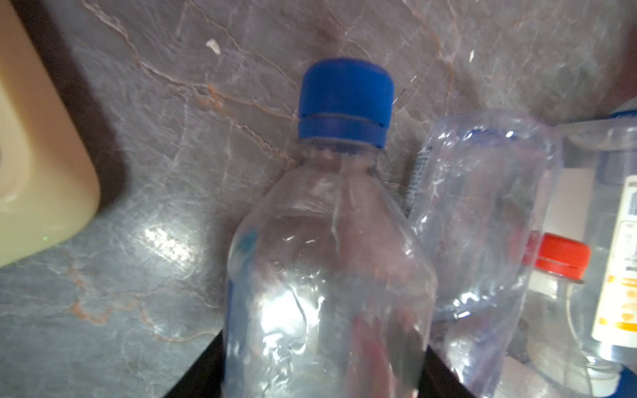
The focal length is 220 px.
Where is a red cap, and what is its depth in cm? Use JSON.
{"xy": [562, 254], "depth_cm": 10.9}
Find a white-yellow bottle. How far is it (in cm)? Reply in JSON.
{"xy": [54, 191], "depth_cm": 7.0}
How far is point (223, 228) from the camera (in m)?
0.106
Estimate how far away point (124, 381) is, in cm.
10.4
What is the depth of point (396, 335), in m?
0.063
